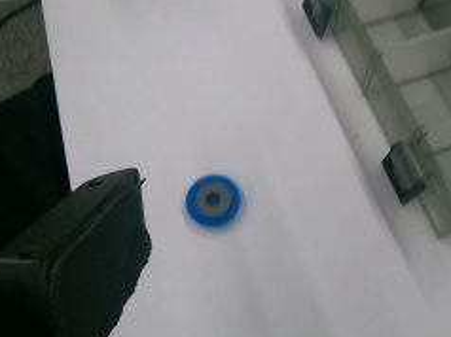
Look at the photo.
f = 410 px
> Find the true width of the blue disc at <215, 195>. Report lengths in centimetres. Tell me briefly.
The blue disc at <215, 195> is roughly 2.8 cm across.
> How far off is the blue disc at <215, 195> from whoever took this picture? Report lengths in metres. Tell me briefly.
The blue disc at <215, 195> appears at a camera distance of 0.219 m.
